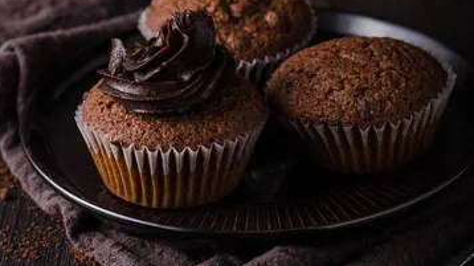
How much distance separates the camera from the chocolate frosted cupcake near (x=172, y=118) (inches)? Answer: Around 27.8 inches.
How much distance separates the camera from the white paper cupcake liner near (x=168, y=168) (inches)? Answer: Around 27.6 inches.
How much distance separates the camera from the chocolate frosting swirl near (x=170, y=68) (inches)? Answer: Around 27.8 inches.
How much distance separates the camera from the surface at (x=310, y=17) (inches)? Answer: Around 31.4 inches.
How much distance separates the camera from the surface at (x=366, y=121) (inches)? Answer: Around 28.2 inches.
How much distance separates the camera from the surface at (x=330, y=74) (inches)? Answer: Around 28.8 inches.
